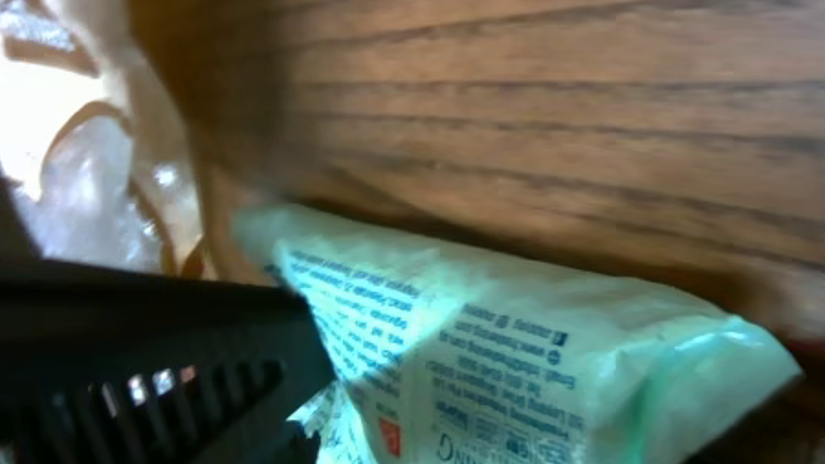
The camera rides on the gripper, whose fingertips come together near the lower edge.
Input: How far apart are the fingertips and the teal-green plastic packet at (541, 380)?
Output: Roughly 2.7 centimeters.
